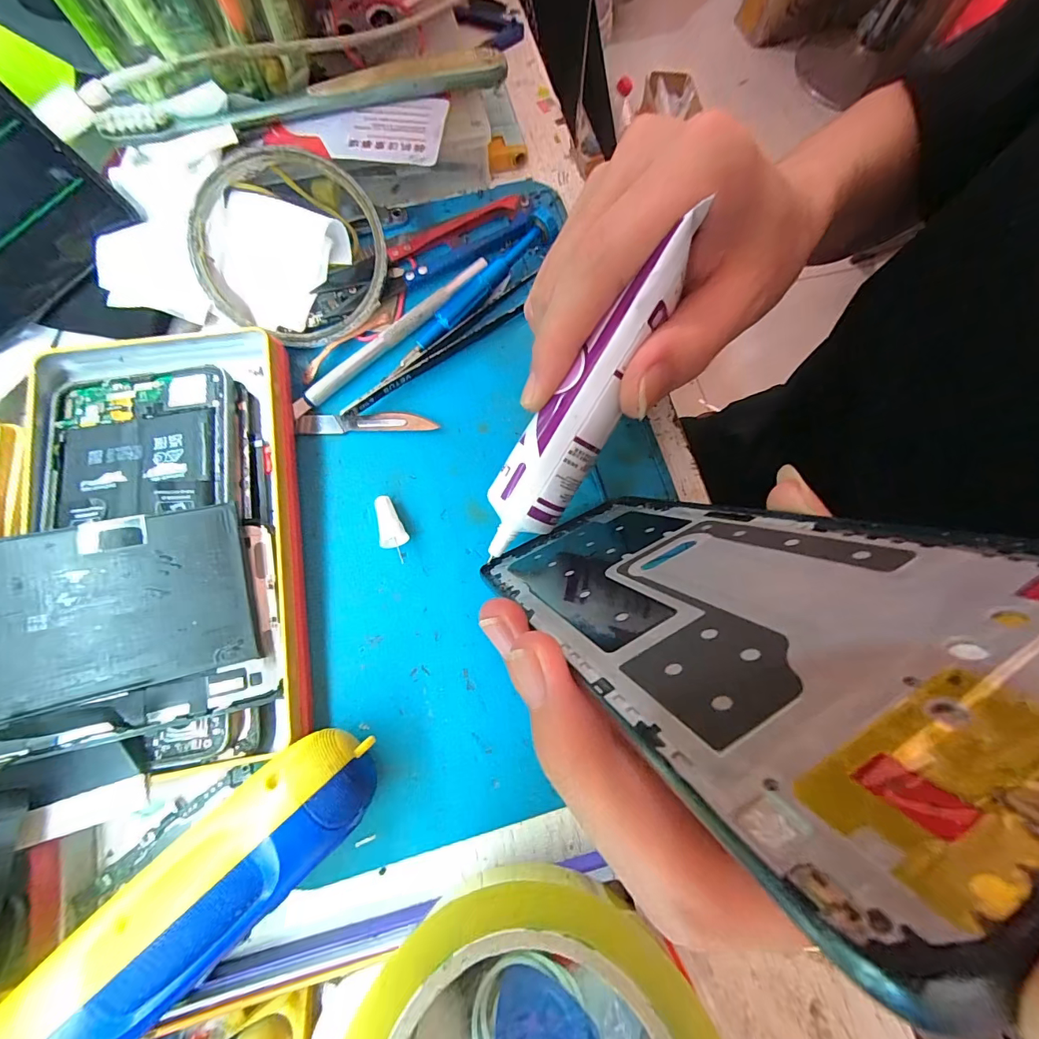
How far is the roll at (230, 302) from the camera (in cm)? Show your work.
Edge pixels: (287, 146), (288, 347)
Real size ≈ 9.3 cm
Apparent size = √((288 - 287)² + (347 - 146)²) = 201 px
Focal length ≈ 440 px
Depth = focal length × real size / apparent size = 440 × 9.3 / 201 = 20.4 cm
